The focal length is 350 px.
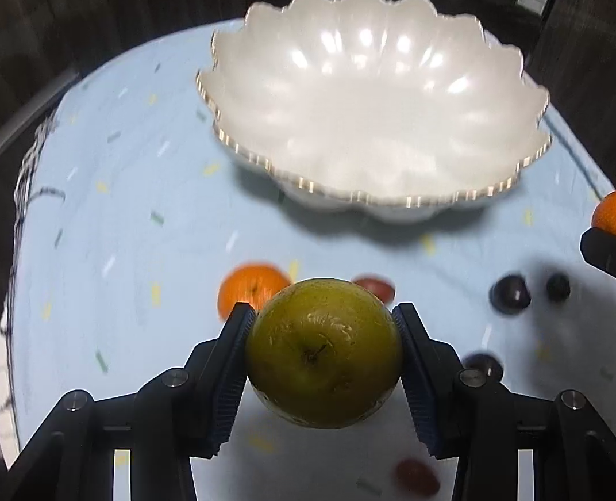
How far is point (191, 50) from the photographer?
354 millimetres

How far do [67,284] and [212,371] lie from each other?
214mm

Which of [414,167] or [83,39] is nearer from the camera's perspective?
[414,167]

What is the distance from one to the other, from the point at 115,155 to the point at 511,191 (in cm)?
35.0

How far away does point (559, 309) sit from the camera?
0.210 meters

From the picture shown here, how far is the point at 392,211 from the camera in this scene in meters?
0.194

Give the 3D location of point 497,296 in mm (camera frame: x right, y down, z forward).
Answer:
(125, 33, 208)

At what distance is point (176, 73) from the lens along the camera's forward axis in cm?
33.3

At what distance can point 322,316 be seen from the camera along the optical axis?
92 millimetres

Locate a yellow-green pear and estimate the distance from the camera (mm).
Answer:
[324,352], 87 mm

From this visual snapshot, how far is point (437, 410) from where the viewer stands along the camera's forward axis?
6.8 cm

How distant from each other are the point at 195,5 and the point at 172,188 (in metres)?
0.574

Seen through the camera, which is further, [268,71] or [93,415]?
[268,71]

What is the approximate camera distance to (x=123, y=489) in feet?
0.528

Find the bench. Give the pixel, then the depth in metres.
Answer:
[126, 233], 0.244 metres

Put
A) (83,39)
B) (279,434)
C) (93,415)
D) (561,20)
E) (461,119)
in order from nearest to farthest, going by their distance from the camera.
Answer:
1. (93,415)
2. (279,434)
3. (461,119)
4. (561,20)
5. (83,39)

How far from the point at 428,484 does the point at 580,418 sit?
15.2cm

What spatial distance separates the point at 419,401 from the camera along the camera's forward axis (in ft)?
0.261

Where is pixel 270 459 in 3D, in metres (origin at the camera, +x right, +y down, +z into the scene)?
(-0.022, 0.121, 0.178)
